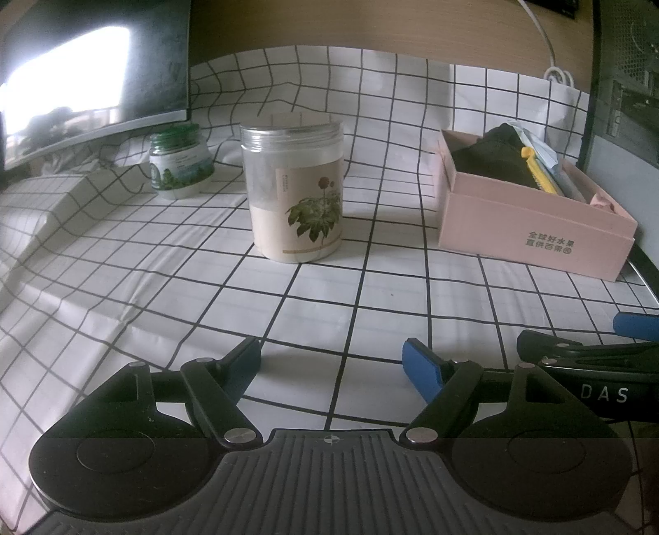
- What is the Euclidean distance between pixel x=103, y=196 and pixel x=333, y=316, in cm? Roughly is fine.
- 34 cm
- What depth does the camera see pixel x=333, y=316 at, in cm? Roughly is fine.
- 20 cm
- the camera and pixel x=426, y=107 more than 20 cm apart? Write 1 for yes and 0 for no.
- 1
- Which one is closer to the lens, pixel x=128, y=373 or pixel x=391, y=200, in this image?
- Pixel x=128, y=373
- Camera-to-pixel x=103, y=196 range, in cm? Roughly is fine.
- 31 cm
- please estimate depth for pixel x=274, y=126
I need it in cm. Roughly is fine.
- 19 cm
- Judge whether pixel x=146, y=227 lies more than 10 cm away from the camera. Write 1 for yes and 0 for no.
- 1
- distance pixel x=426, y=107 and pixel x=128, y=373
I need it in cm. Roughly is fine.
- 46 cm
